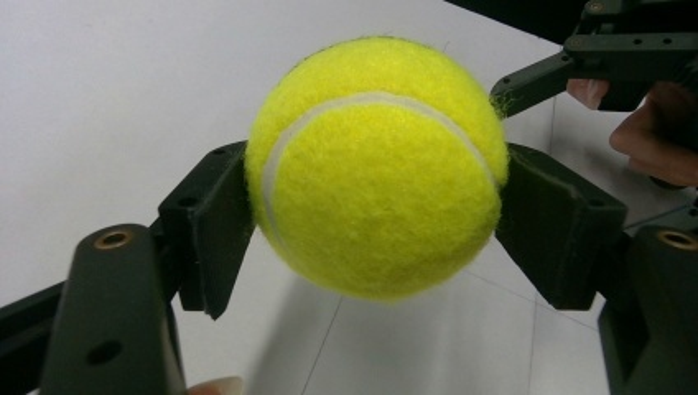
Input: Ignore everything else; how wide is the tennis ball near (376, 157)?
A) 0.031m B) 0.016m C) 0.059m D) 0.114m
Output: C) 0.059m
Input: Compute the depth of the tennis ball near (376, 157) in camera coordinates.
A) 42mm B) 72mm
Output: B) 72mm
